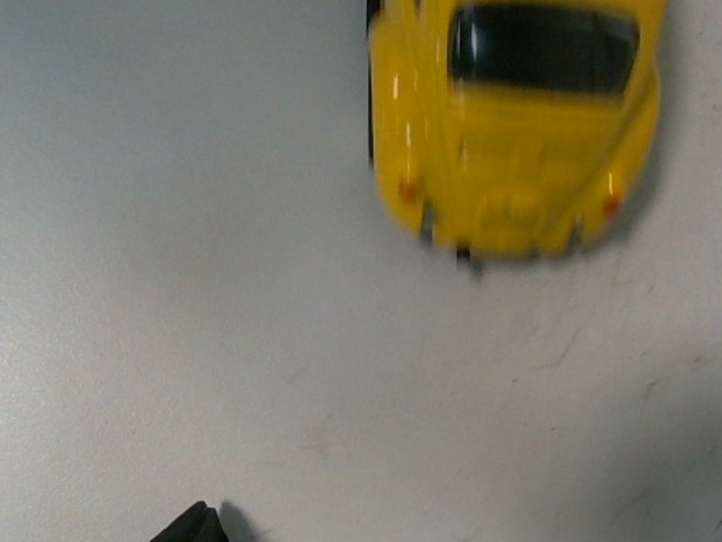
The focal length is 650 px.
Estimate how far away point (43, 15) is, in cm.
10.4
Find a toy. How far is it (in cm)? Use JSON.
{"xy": [516, 108], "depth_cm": 8.5}
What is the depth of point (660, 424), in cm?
11.7
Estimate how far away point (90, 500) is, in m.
0.099
